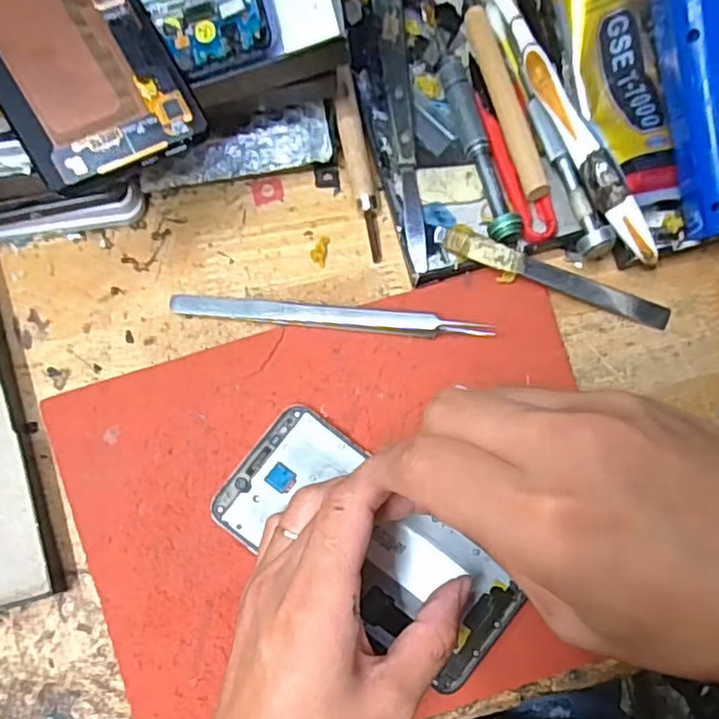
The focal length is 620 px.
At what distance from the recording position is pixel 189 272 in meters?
0.335

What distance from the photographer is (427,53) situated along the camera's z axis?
0.350 m

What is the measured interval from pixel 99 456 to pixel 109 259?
0.323ft

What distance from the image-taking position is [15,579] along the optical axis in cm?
29.5

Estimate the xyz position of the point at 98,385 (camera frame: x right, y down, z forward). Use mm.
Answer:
(-126, 17, 320)

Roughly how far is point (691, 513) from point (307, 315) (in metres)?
0.208

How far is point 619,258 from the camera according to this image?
33.0 centimetres

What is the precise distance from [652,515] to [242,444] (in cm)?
20.7

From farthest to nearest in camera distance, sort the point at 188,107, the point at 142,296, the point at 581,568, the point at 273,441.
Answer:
the point at 142,296 → the point at 273,441 → the point at 188,107 → the point at 581,568

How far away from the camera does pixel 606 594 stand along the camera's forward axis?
5.97 inches

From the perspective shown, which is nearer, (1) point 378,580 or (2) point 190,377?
(1) point 378,580

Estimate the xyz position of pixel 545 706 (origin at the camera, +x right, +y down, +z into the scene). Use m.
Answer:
(0.141, 0.262, 0.420)

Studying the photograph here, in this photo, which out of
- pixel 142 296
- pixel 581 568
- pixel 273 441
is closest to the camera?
pixel 581 568

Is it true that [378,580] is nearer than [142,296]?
Yes

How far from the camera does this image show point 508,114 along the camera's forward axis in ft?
1.089

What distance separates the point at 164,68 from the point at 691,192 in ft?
0.792

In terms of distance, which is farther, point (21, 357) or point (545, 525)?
point (21, 357)

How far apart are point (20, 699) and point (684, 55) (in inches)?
16.86

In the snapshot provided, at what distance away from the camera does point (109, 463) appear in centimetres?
30.8

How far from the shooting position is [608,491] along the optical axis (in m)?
0.154

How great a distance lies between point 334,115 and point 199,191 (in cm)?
7.7

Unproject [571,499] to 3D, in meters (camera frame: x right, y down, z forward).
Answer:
(0.055, 0.037, 0.153)

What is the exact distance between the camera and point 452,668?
0.275m
